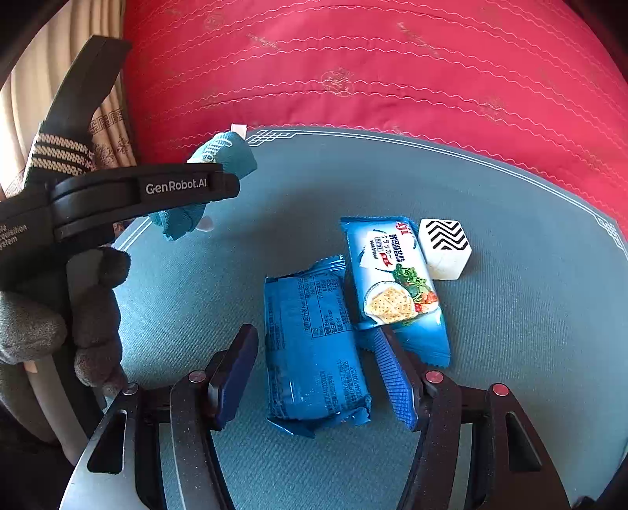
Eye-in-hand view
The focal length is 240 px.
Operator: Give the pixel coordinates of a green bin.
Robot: I can't find the green bin in this picture.
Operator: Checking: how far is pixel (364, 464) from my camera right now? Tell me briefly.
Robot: I'd estimate 0.090m.
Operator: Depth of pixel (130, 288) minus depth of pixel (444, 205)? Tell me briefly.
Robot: My estimate is -0.032m.
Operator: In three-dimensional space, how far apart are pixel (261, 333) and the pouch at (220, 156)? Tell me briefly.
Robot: Roughly 0.129m in a straight line.
